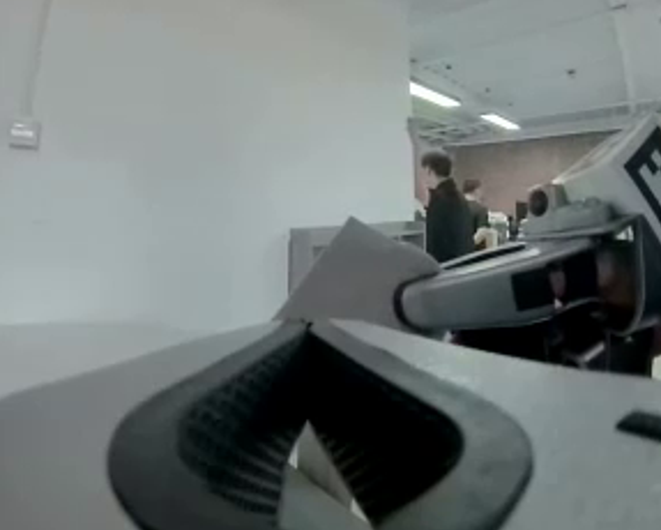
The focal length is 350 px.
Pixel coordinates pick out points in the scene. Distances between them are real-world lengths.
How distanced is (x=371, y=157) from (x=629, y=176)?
1735mm

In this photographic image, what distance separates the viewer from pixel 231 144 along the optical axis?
4.034ft

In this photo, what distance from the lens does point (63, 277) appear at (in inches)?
36.43

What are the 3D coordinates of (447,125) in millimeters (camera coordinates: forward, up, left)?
(4099, 1716, -1542)

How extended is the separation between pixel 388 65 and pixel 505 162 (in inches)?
153.82

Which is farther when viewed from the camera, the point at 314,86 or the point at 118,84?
the point at 314,86

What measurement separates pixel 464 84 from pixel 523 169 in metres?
1.784

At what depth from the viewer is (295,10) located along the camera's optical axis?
4.295 feet

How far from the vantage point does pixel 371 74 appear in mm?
1713

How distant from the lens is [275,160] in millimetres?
1378

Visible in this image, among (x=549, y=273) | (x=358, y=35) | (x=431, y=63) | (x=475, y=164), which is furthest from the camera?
(x=475, y=164)

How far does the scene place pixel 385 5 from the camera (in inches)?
68.54

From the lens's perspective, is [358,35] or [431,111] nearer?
[358,35]

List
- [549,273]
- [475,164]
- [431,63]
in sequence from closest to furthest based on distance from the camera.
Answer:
[549,273]
[431,63]
[475,164]

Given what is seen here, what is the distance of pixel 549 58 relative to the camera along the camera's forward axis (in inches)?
115.90

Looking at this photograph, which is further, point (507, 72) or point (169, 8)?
point (507, 72)

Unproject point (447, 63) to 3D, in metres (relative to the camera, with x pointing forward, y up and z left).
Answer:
(3.159, 2.055, -1.295)

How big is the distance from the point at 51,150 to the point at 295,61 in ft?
3.497

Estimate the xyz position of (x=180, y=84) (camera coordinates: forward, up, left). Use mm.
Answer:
(1043, 617, 536)

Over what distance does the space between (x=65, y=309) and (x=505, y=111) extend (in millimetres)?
5162

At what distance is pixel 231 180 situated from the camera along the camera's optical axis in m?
1.260

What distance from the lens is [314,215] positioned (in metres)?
1.573

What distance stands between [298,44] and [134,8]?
2.444 ft
